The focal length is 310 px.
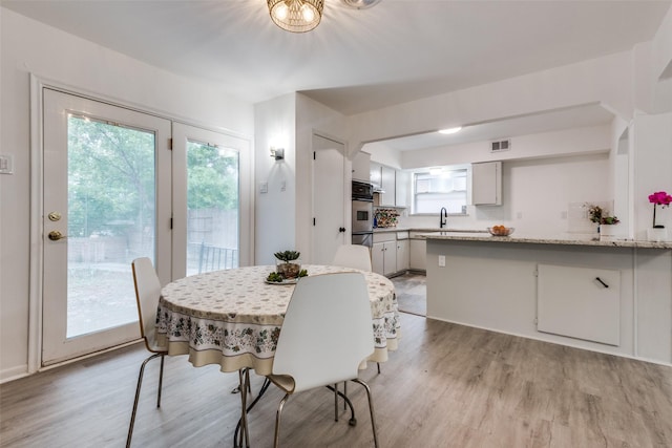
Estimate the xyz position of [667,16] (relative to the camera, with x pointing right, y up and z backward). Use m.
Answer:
(2.17, 1.36, -2.00)

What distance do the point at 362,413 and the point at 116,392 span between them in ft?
5.13

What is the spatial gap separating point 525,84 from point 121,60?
3657 millimetres

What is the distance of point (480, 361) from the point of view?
2.41 meters

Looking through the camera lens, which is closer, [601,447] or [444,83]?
[601,447]

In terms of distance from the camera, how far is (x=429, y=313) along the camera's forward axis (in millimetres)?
3473

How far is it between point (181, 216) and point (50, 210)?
963 mm

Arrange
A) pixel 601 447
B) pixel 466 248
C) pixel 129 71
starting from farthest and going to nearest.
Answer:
pixel 466 248 → pixel 129 71 → pixel 601 447

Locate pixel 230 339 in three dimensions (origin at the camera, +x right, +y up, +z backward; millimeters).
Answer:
(-405, -444, -1173)

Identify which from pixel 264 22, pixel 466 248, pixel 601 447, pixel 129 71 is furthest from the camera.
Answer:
pixel 466 248

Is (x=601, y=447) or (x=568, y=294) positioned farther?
(x=568, y=294)

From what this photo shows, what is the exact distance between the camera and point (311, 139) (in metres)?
3.50

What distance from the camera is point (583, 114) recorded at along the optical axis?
3.86 meters

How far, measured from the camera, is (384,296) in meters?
1.44

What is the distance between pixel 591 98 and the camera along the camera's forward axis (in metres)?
2.63

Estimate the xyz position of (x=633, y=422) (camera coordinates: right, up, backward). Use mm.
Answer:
(1627, -1084, -1668)

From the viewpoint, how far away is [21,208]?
213 cm

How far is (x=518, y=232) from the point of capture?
5.12 metres

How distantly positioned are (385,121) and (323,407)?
3173 mm

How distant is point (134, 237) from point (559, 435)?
3318 mm

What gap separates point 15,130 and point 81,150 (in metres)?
0.38

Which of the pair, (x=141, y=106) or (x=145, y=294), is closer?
(x=145, y=294)

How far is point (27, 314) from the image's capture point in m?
2.16
